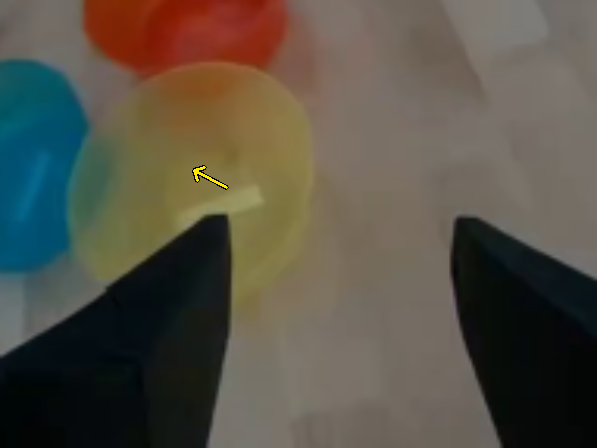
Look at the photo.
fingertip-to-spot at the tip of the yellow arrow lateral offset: left by 55 mm
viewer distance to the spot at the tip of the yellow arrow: 326 mm
